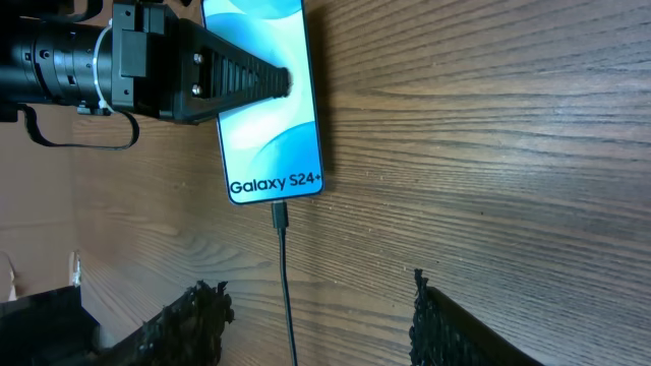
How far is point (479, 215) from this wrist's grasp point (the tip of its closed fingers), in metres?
0.156

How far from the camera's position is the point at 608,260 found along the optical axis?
174mm

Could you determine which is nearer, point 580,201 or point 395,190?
point 580,201

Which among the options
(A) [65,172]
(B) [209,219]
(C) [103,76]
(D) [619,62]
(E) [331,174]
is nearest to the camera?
(D) [619,62]

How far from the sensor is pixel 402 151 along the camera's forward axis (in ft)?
0.796

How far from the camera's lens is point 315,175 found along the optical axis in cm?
25.4

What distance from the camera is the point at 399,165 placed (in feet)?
0.803

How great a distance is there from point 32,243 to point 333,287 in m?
0.746

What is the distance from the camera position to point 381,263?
0.259m

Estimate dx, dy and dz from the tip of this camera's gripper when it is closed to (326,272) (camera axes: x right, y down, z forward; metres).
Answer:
(0.003, 0.047, 0.201)

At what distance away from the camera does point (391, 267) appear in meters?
0.254

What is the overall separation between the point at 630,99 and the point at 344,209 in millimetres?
189

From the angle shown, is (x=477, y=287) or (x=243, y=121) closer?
(x=477, y=287)

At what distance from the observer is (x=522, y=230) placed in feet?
0.649

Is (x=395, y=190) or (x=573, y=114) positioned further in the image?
(x=395, y=190)

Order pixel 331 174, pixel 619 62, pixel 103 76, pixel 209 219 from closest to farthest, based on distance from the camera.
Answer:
1. pixel 619 62
2. pixel 103 76
3. pixel 331 174
4. pixel 209 219

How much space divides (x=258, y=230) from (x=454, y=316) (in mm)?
293

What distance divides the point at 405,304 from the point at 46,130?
0.818 meters

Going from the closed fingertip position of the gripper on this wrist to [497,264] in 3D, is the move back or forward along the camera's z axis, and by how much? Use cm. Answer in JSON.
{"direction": "forward", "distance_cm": 11.3}

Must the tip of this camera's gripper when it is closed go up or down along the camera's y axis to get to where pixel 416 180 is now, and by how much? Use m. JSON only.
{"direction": "up", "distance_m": 0.035}

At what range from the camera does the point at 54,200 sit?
0.717m

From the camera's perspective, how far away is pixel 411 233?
242 millimetres

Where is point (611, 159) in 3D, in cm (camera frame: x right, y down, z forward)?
(15.1, -1.2, 17.0)

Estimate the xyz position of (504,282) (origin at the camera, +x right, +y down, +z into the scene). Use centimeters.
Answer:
(11.4, 6.3, 20.6)

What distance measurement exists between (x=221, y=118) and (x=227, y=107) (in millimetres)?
16

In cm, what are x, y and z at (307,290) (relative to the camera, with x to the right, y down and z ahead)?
(-1.4, 10.2, 31.0)
